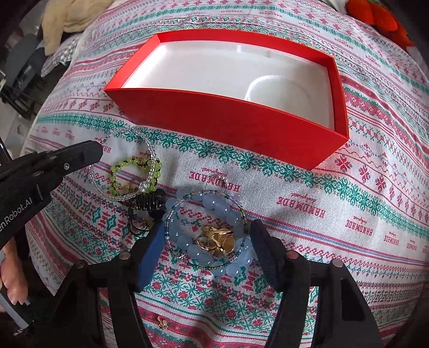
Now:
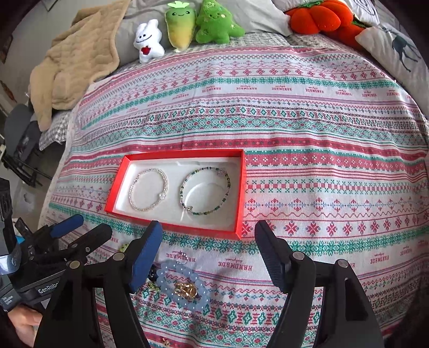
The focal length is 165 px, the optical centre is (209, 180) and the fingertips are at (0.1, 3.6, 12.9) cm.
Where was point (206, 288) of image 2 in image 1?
[249, 240]
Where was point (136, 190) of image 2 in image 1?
[163, 73]
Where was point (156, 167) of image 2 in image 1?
[201, 51]
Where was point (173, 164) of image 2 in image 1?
[230, 50]
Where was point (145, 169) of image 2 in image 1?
[183, 52]
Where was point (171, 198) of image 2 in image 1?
[224, 81]
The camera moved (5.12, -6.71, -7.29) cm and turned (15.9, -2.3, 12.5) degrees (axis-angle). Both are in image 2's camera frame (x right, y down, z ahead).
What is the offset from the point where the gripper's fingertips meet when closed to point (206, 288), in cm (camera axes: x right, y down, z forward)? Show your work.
Match in image 1: (249, 240)
Lens distortion: large, but it mostly cancels out here
Without the rotation = (249, 240) rotated by (-15.9, 2.3, -12.5) degrees = (282, 287)
Disparity in x = 282 − 206 = 76 px
Pixels from centre = 282 − 209 = 73 px
Depth = (focal length × move right − pixels from centre × move ahead) / disparity = (165 × 5.12 − 73 × (-7.29)) / 76 = (844.8 − (-532.17)) / 76 = 1376.97 / 76 = 18.1 cm
Right of the camera ≈ -0.4 cm
Down from the camera ≈ 14.0 cm
From the fingertips = (right, down, depth) − fingertips = (-0.4, 14.0, 18.1) − (0.1, 3.6, 12.9) = (-0.5, 10.4, 5.2) cm
Between the fingers? no
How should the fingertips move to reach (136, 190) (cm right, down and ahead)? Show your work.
Match in image 1: (163, 73)
Lens distortion: too large to triangulate
Estimated depth ≈ 22.1 cm
Right of the camera ≈ -10.6 cm
Down from the camera ≈ 1.5 cm
From the fingertips = (right, down, depth) − fingertips = (-10.6, 1.5, 22.1) − (0.1, 3.6, 12.9) = (-10.7, -2.1, 9.2) cm
Between the fingers? no
